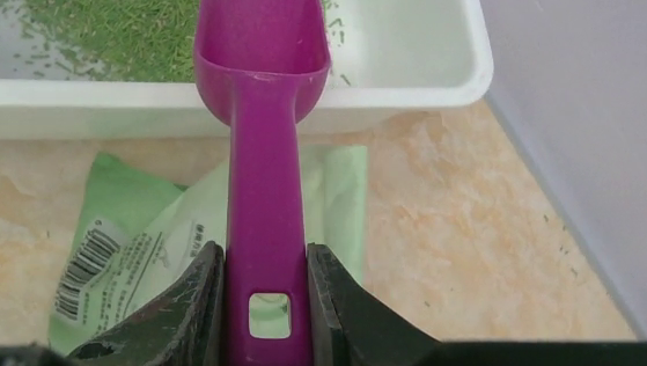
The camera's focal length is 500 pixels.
Depth of the purple scoop at <264, 52> from the viewer in inches?

8.5 inches.

Depth of pixel <182, 127> from the viewer in inches?

14.3 inches.

Depth of pixel <556, 110> from the viewer in inches?

21.8 inches.

Depth of pixel <264, 138> from the viewer in inches?

6.4 inches.

